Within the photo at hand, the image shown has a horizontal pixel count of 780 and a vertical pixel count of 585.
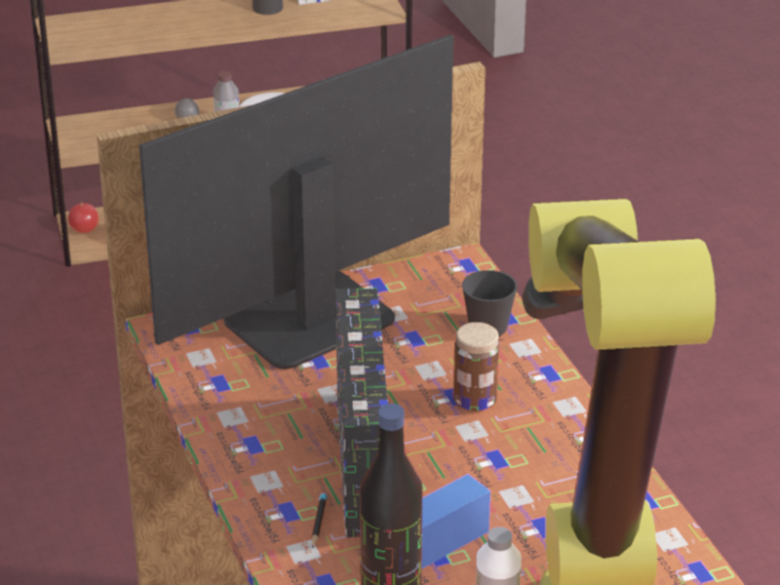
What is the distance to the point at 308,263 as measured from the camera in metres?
2.941

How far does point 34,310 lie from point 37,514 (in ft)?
2.291

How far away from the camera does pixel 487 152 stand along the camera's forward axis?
5.093 m

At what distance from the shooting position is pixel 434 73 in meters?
2.957

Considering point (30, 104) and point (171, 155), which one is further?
point (30, 104)

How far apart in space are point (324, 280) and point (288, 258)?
6.7 centimetres

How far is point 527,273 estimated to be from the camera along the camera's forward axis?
4.648 m

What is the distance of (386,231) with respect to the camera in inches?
120.10

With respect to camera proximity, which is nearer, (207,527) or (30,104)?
(207,527)

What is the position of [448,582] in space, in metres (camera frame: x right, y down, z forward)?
(0.075, 0.368, 2.573)

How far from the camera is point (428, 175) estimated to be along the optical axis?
120.09 inches

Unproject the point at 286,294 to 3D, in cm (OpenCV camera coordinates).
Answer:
(-15.8, 0.4, 308.2)

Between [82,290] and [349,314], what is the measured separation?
1964 millimetres

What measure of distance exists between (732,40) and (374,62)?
2.905 m

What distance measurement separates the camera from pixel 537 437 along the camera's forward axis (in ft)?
9.236

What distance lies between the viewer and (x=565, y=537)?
2.418 metres
